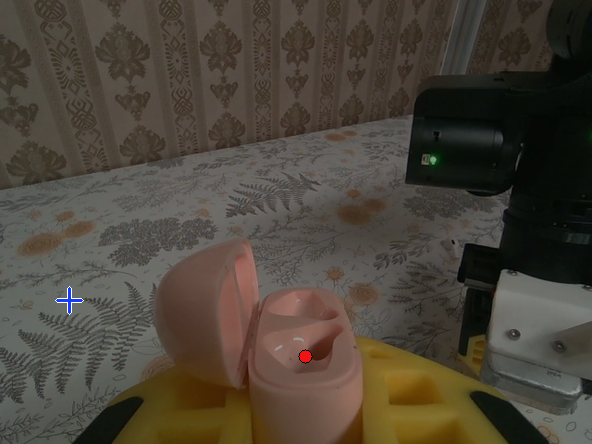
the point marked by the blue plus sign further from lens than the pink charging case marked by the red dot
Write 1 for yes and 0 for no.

1

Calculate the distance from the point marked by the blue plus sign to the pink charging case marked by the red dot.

13.4 in

